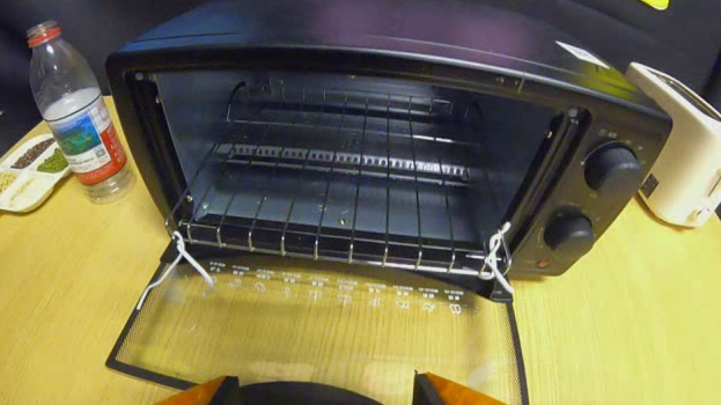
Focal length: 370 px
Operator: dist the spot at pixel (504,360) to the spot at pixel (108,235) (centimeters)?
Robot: 35.6 cm
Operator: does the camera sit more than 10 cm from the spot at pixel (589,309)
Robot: Yep
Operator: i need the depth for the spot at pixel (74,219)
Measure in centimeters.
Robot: 29.6 cm
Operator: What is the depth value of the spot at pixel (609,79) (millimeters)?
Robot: 185 mm
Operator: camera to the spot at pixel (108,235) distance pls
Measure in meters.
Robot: 0.288 m
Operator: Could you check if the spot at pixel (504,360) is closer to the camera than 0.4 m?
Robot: Yep
